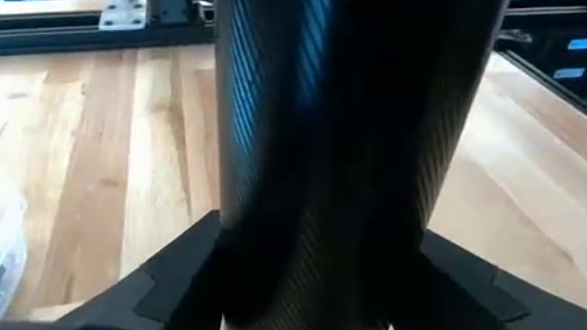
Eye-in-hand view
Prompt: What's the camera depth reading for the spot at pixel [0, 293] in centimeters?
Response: 22.4

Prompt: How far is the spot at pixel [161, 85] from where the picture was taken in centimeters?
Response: 42.9

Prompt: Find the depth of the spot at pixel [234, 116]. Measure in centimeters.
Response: 6.8

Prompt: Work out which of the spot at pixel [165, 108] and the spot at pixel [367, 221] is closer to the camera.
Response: spot at pixel [367, 221]

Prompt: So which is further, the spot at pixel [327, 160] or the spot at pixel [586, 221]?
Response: spot at pixel [586, 221]

